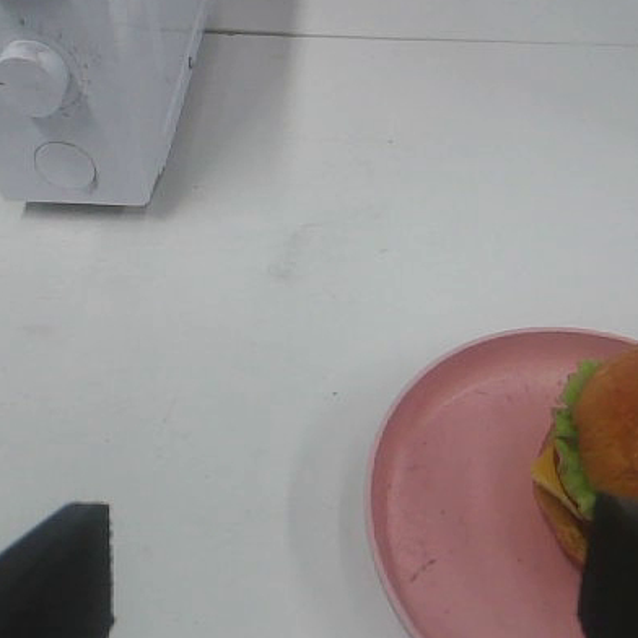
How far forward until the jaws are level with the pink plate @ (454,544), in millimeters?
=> About 224 millimeters
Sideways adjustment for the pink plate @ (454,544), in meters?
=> 0.055 meters to the right
